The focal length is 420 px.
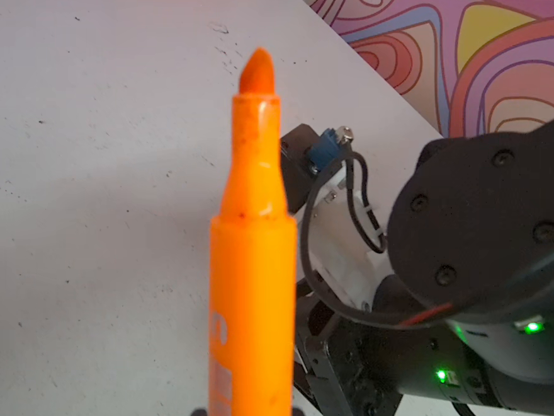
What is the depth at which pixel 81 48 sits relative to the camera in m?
0.401

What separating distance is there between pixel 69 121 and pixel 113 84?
71 mm

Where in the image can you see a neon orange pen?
(250, 283)

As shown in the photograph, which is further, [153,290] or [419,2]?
[419,2]

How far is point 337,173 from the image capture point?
227 mm

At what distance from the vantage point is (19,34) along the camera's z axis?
0.371m

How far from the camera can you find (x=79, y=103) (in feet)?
1.166

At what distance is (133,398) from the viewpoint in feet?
0.781

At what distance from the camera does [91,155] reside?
0.328 meters

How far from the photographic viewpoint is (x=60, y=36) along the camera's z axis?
0.397 metres

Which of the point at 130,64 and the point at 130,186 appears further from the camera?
the point at 130,64

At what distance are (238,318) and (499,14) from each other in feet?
2.375

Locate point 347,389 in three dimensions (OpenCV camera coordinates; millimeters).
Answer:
(33, 83, 212)

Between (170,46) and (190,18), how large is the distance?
0.269 feet

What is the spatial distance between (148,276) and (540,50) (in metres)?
0.621

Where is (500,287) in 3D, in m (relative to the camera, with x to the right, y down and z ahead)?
(0.062, 0.020, 0.125)

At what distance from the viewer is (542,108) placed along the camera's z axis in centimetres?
64.1

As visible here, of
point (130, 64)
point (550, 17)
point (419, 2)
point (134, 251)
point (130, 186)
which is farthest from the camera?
point (419, 2)
